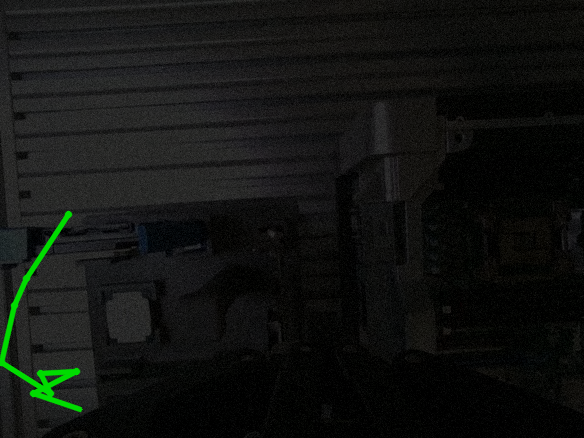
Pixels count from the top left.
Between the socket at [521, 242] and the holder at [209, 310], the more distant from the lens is the socket.
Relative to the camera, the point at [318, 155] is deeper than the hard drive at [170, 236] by 12.2 centimetres.
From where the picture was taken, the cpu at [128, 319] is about 34.2 centimetres away.
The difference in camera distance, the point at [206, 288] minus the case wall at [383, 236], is 3.3 centimetres.
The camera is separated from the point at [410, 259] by 21.2 centimetres.
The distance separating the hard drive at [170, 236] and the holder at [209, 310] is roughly 5.5 centimetres.
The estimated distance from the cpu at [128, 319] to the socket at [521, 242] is 38.8 centimetres.
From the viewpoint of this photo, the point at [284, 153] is 35.6 centimetres away.
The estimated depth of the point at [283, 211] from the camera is 35.7 centimetres.
